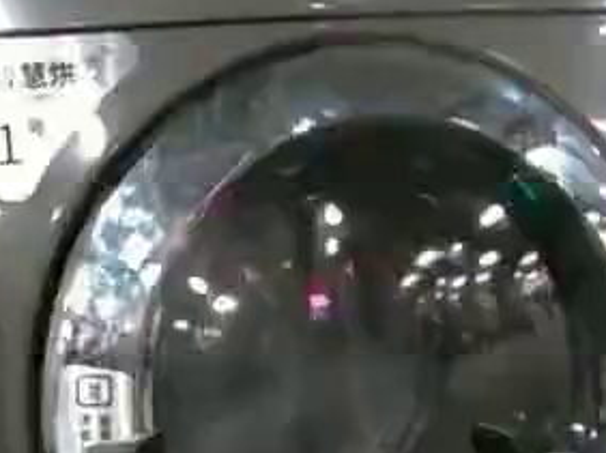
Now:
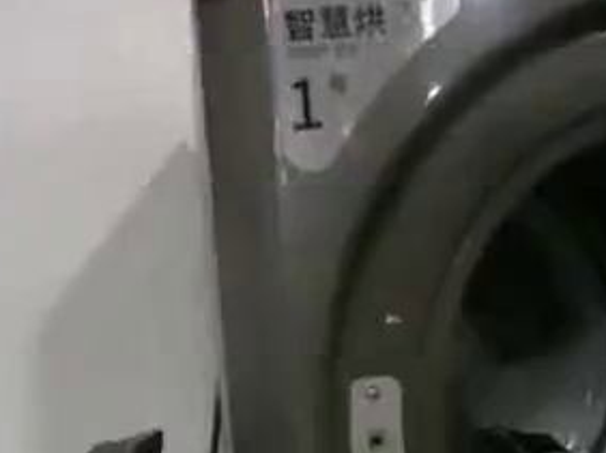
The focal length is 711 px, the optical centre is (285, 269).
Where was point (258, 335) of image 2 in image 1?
out of view
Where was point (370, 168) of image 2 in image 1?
[65, 197]
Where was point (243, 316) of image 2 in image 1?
out of view
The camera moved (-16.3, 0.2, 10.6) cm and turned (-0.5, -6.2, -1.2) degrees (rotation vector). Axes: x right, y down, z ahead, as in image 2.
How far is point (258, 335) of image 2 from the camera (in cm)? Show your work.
In image 1: out of view, so can't triangulate
Depth by eye ~ 46.3 cm
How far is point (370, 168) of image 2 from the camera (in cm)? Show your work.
In image 1: (65, 197)
Lens distortion: small
Corrected for the turn = (65, 197) rotated by (0.5, 6.2, 1.2) degrees = (148, 189)
Shift in x = 148 - 370 = -222 px
Pixels from centre = 148 - 285 = -137 px
Depth = (focal length * move right - pixels from centre * move ahead) / shift = (711 * (-16.3) - (-137) * 10.6) / (-222) = (-11589.3 - (-1452.2)) / (-222) = -10137.1 / (-222) = 45.7 cm
